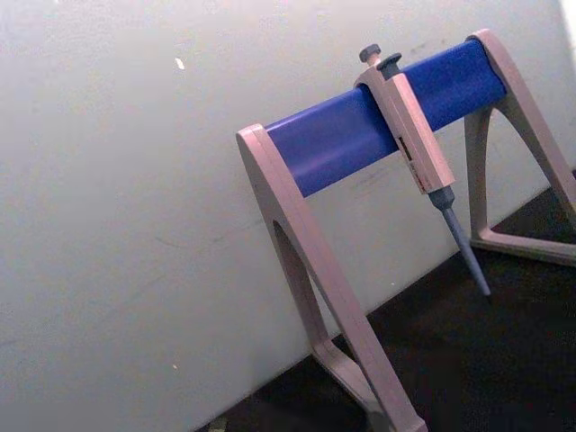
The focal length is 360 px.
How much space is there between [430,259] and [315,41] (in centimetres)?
30.8

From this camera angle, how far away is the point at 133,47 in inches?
12.76

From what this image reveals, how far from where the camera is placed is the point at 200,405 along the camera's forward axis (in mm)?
411

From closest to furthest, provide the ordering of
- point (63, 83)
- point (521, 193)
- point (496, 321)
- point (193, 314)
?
point (496, 321)
point (63, 83)
point (193, 314)
point (521, 193)

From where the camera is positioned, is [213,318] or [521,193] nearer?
[213,318]

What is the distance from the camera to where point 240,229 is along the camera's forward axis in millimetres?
391

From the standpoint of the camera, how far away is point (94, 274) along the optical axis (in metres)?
0.35

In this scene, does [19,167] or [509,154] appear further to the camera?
[509,154]

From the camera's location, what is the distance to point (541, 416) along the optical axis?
0.649 ft

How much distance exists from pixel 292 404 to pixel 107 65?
1.114ft

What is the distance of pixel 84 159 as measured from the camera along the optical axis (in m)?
0.33

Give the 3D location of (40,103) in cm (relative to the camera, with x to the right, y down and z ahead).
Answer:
(-21.9, -9.4, 30.8)

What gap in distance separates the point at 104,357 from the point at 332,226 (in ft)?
0.94

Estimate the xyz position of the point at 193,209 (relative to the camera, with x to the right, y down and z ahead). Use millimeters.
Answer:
(-100, -1, 370)

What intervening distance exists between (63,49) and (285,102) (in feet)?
0.69

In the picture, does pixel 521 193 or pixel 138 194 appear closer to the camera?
pixel 138 194

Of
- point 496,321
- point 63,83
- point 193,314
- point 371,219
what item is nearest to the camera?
point 496,321

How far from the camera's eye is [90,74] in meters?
0.32

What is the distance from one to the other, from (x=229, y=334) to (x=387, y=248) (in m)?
0.22

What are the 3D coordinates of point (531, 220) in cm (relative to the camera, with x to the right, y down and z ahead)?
(23.6, 0.9, 34.2)

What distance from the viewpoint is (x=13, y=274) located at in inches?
12.78

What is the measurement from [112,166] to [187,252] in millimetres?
113

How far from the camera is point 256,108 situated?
373 millimetres
